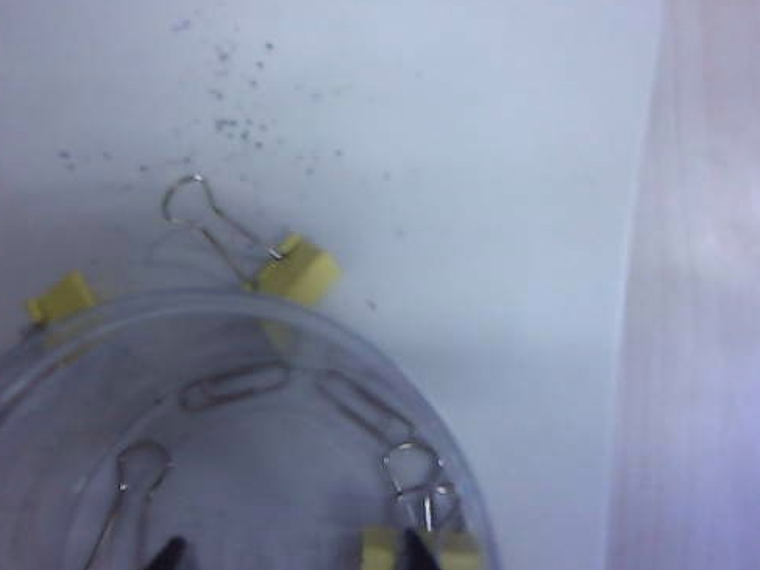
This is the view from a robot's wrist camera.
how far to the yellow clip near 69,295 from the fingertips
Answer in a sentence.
I estimate 113 mm.

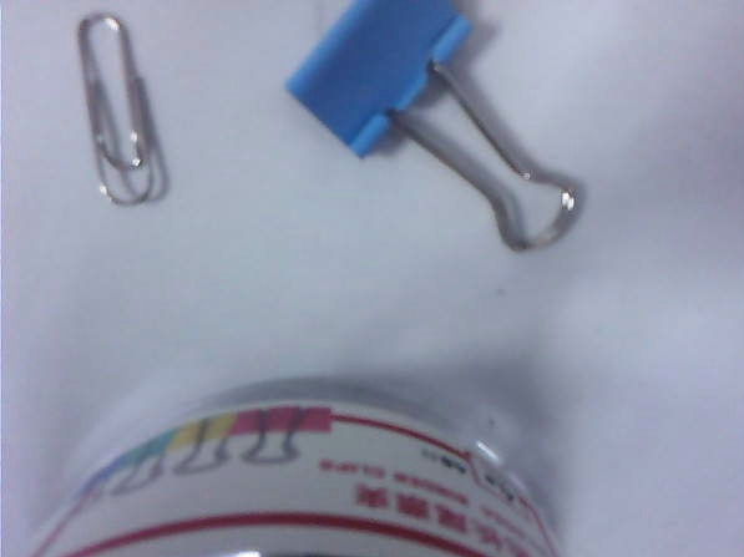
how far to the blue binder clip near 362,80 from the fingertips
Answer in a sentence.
I estimate 70 mm.

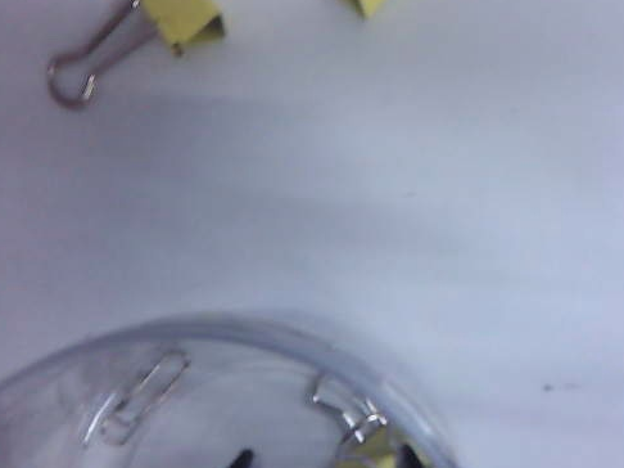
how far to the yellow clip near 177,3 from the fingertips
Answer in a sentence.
I estimate 120 mm.

